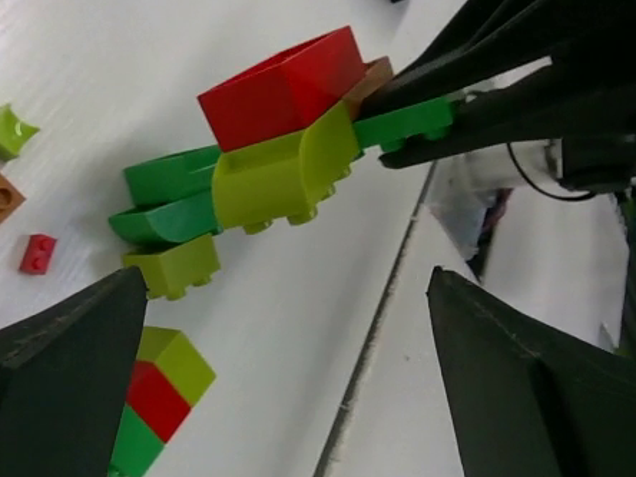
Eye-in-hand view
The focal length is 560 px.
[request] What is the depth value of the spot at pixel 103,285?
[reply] 13.0 cm
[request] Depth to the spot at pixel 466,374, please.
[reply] 11.7 cm
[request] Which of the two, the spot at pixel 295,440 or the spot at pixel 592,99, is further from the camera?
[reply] the spot at pixel 295,440
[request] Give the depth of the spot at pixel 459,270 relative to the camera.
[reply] 51.5 cm
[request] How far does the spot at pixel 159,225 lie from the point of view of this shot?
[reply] 24.4 cm
